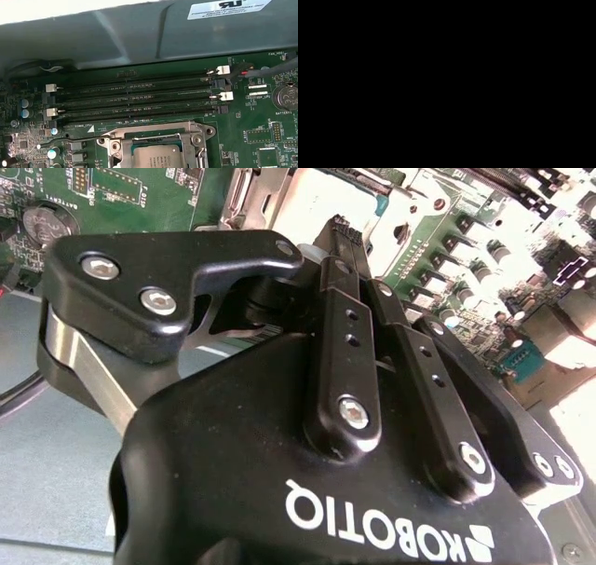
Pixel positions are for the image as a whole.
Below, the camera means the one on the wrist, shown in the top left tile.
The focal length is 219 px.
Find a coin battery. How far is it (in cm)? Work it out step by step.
Position in the image: (287, 96)
Endpoints: (285, 84), (291, 111)
Span in pixels = √((291 - 285)² + (111 - 84)²) = 28 px
Actual span ≈ 2.2 cm
Distance = focal length × actual span / span in pixels = 219 × 2.2 / 28 = 17.2 cm
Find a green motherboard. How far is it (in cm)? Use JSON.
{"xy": [261, 137], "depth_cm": 18.2}
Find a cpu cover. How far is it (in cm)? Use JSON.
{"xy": [198, 165], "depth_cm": 18.1}
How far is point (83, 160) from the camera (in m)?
0.189
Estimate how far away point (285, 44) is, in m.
0.174
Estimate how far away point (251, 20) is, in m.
0.104
